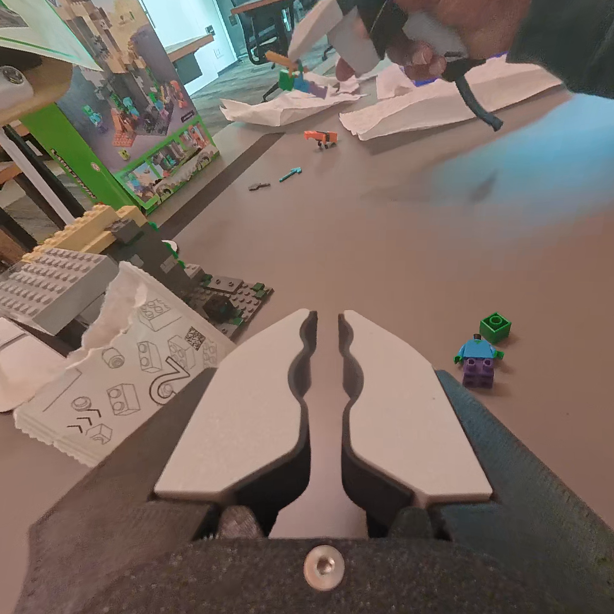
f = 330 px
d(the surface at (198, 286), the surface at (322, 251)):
122 millimeters
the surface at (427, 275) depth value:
250 millimeters
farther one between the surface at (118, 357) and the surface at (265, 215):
The surface at (265, 215)
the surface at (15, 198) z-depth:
3750 millimeters
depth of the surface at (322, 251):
313 millimeters
